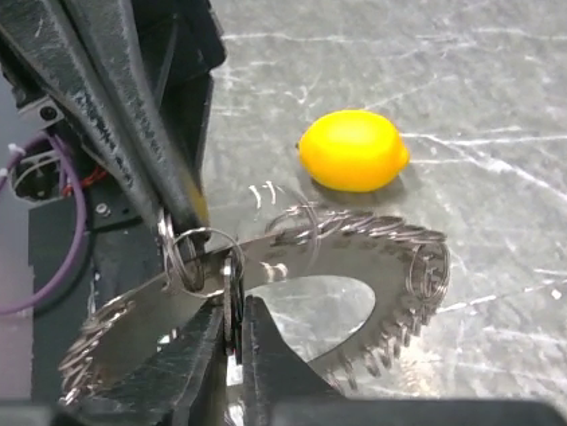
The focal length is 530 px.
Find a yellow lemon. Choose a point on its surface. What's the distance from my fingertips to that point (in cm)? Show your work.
Where the fingertips would meet: at (234, 307), depth ≈ 14.9 cm
Yellow lemon: at (352, 149), depth ≈ 41.7 cm
Ahead = object depth − fingertip depth = 41.7 − 14.9 = 26.8 cm
Right of the fingertips ≈ 8.4 cm
Down from the fingertips ≈ -9.1 cm
Straight-line distance = √(ahead² + right² + down²) = √(26.8² + 8.4² + (-9.1)²) = 29.5 cm
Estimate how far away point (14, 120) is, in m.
0.59
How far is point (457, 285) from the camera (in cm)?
40.3
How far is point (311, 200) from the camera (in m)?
0.47
